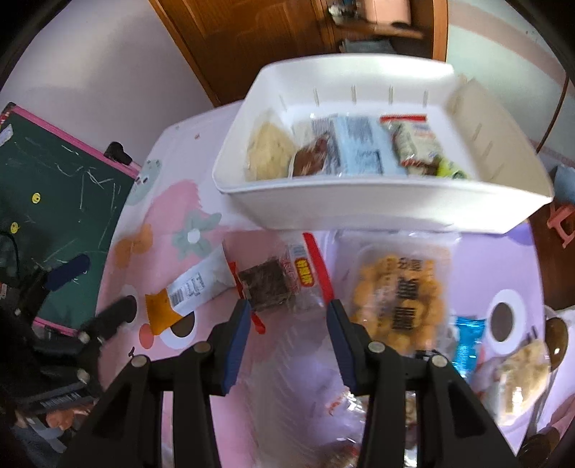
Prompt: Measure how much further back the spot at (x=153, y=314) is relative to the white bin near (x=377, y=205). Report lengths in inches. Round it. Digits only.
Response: 2

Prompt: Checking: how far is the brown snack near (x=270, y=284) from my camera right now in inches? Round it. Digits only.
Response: 8

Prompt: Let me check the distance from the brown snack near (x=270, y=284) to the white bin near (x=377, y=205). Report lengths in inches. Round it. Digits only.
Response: 4

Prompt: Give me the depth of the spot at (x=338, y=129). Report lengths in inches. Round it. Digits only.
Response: 9

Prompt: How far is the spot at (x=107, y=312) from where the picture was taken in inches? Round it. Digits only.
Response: 4

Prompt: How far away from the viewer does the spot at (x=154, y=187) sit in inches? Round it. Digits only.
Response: 13

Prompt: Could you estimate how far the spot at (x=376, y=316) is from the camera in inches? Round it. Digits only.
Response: 6

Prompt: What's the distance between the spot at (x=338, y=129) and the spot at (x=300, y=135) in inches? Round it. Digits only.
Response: 2

